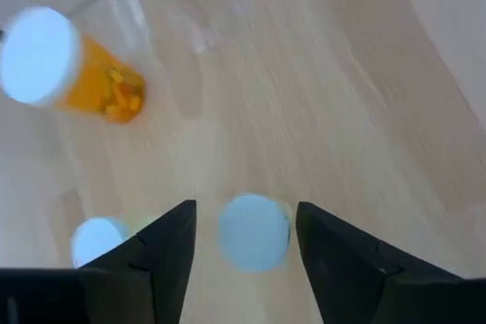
How far must you still advance to be level with the white cap at column 40, row 55?
A. 46 mm
B. 90 mm
C. 24 mm
Answer: A
left or right of the jaws: the white cap at column 40, row 55
A. left
B. right
Answer: A
Determine the vertical component, in the gripper camera image, of the white cap at column 40, row 55's offset from the gripper's pointing line.
A. 57 mm down
B. 57 mm up
Answer: B
